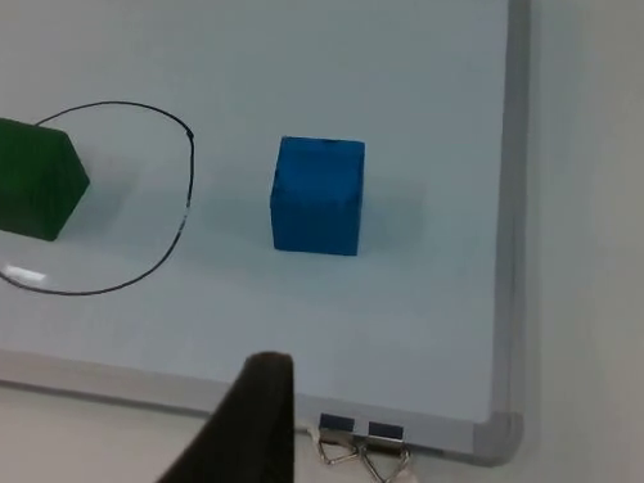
Considering only width, is the blue cube at 320,171 narrow enough to pass between fingers opened to 25 mm? Write 1 for yes and 0 for no. 0
Would a person carrying the blue cube at 320,171 over to the green cube at 21,177 have to move it toward the right or the left side of the photo? left
